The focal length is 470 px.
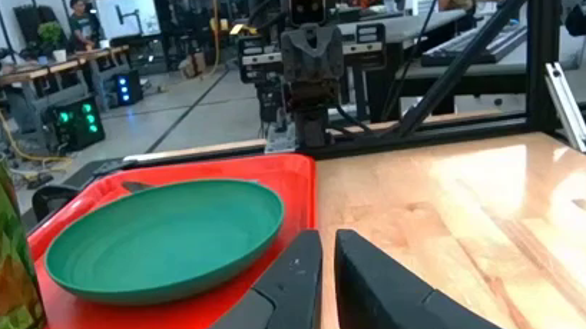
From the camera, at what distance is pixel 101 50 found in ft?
17.072

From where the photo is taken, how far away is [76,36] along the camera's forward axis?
5.256 m

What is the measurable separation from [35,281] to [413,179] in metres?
0.458

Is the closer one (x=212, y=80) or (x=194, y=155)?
(x=194, y=155)

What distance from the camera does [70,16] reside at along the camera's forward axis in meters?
5.336

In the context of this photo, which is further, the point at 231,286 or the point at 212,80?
the point at 212,80

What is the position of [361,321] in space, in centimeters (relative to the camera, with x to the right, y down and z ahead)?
(1.2, 2.7, 7.8)

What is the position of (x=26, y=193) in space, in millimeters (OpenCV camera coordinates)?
(-2272, 251, 3870)

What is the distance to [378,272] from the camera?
3.17 inches

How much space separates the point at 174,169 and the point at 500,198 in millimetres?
483

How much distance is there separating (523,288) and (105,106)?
231.58 inches

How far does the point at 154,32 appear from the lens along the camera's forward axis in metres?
5.697

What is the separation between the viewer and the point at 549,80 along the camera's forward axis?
70.0 cm

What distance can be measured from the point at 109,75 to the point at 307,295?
19.785 ft

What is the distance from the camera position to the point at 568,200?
0.506 metres

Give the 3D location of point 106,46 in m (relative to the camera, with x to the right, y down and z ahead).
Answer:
(-2.262, -1.430, 5.594)

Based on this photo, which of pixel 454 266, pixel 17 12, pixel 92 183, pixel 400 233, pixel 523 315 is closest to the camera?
pixel 523 315

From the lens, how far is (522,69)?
2.943 feet

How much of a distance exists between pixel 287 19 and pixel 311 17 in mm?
31

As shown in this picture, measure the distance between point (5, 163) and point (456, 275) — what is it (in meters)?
0.396

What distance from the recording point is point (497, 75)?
0.916m

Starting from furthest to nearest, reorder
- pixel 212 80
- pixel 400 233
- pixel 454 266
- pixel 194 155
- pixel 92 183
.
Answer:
pixel 212 80 → pixel 194 155 → pixel 92 183 → pixel 400 233 → pixel 454 266

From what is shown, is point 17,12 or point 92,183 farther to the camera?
point 17,12
